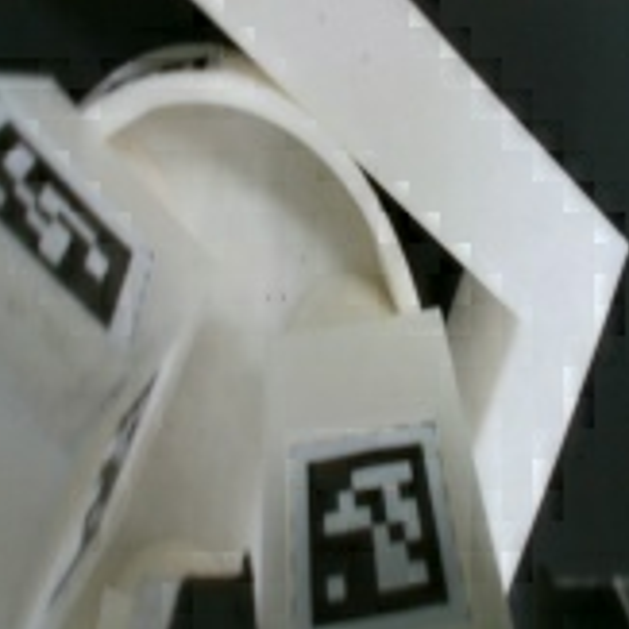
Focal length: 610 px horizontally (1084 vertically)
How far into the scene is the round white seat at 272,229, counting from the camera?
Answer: 0.143 m
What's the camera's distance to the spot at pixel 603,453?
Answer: 0.181 m
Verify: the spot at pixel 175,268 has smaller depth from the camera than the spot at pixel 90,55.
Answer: yes
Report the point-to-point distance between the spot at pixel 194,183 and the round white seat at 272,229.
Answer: 0.018 m
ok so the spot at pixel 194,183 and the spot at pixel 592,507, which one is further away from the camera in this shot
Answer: the spot at pixel 592,507
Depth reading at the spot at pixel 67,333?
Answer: 0.074 m
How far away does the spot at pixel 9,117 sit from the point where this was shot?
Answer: 0.096 m
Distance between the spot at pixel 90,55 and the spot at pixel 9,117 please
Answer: 0.046 m
